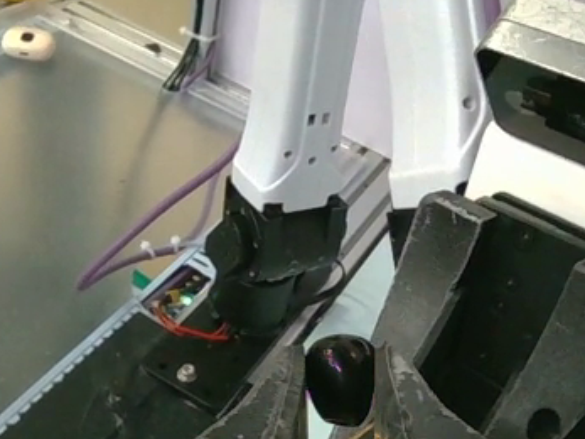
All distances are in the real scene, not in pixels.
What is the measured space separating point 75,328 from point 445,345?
42.6 cm

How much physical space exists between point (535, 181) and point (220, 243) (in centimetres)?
34.0

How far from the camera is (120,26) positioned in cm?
94.2

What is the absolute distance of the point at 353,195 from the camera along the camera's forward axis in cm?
77.7

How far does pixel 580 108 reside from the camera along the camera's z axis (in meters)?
0.176

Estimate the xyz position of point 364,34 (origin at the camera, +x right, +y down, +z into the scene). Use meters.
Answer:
(0.080, -0.197, 0.792)

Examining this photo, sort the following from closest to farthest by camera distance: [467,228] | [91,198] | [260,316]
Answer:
[467,228] < [260,316] < [91,198]

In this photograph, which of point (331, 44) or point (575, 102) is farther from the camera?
point (331, 44)

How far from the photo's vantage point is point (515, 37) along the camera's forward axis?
0.588 feet

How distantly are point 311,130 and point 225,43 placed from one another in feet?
1.423

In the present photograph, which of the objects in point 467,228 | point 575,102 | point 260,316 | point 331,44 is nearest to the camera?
point 575,102

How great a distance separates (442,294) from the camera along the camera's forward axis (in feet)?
0.651

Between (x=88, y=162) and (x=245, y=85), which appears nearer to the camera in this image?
(x=88, y=162)

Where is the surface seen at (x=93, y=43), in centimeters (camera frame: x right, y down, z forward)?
(-23.6, -20.9, 90.4)

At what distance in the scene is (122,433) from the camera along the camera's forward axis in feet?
1.659

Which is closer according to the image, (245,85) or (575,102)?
(575,102)

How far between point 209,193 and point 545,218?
1.810 feet

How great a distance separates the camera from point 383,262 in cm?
70.1

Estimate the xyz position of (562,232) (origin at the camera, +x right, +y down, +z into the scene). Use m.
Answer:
(0.074, 0.003, 0.194)

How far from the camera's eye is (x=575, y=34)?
0.173 metres

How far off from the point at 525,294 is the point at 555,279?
0.010 metres

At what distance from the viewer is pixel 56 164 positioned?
28.27 inches

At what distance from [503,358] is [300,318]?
0.421 m
